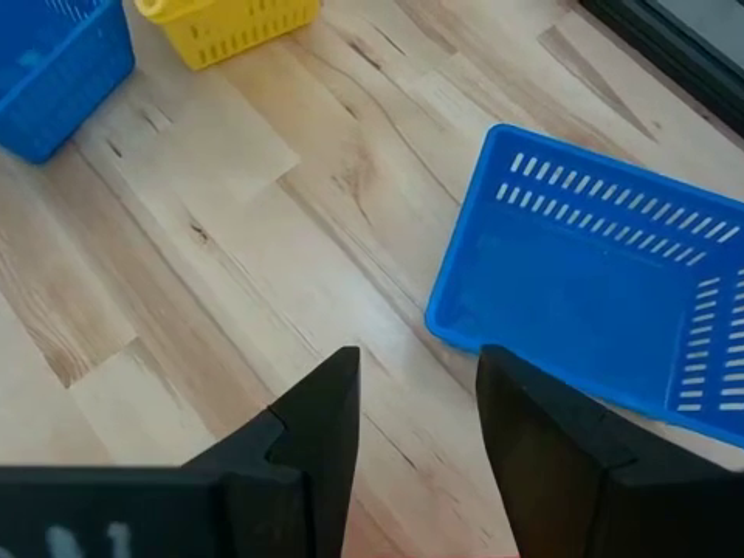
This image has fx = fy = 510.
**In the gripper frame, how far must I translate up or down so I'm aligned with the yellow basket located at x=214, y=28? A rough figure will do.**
Up by 0.09 metres.

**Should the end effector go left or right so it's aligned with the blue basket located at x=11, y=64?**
Left.

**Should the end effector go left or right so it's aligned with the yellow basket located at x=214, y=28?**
Left.

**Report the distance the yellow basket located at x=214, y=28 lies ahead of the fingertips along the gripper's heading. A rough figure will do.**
About 0.23 metres.

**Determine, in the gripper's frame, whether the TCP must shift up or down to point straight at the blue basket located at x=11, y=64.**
Up.

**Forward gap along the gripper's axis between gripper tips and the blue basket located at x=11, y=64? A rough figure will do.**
About 0.25 metres.

